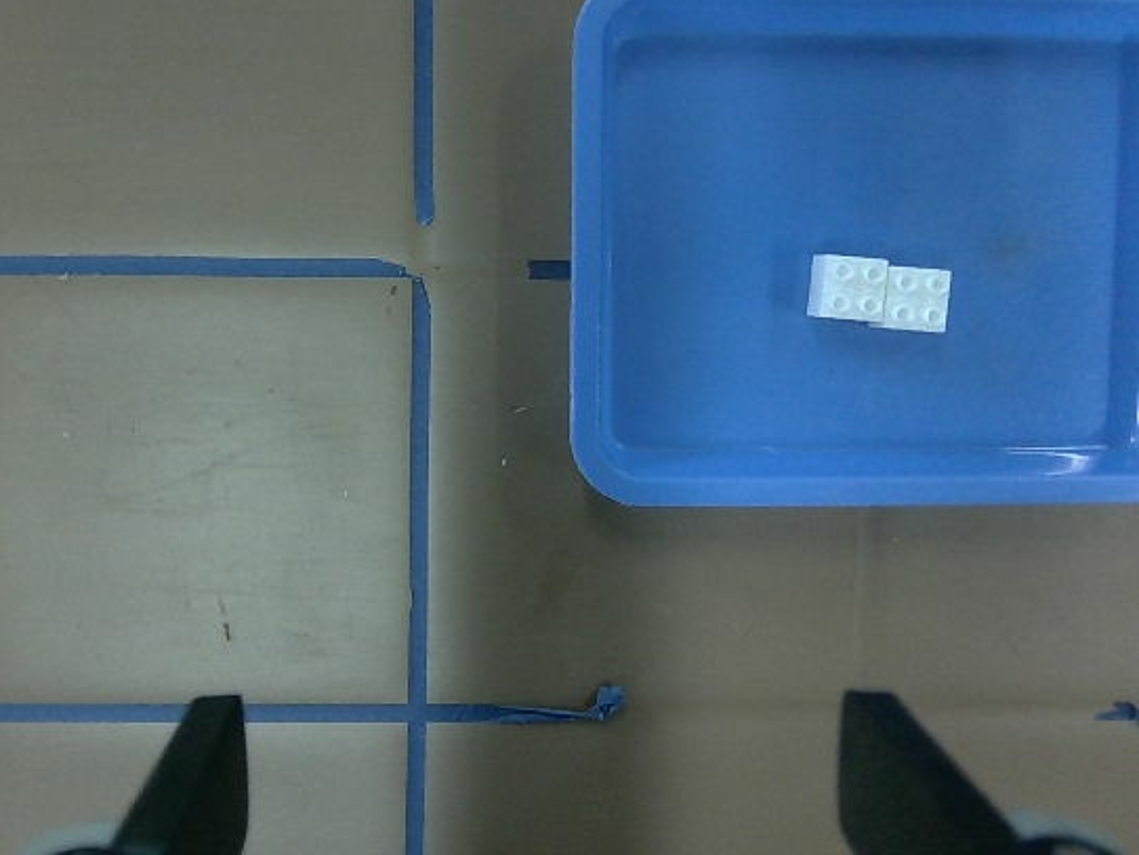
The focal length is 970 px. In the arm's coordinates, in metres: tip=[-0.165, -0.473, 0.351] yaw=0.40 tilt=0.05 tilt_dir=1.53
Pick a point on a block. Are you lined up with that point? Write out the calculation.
Block: at (847, 288)
Going straight down, the gripper lands at: (483, 418)
Gap right in the picture: about 0.186 m
Gap up in the picture: about 0.067 m
Picture right, in the arm's axes = (cos(yaw), sin(yaw)) = (cos(0.40), sin(0.40)) = (0.921, 0.389)
Picture up, in the arm's axes = (-sin(yaw), cos(yaw)) = (-0.389, 0.921)
Move = gap right * picture right + gap up * picture up = 0.186 * (0.921, 0.389) + 0.067 * (-0.389, 0.921) = (0.145, 0.134) m
Goal = tip + move = (-0.165, -0.473) + (0.145, 0.134) = (-0.020, -0.339) m
Length of the move = sqrt(0.145^2 + 0.134^2) = 0.197 m
Lined up (within 0.02 m)? 0.197 >= 0.02, so no
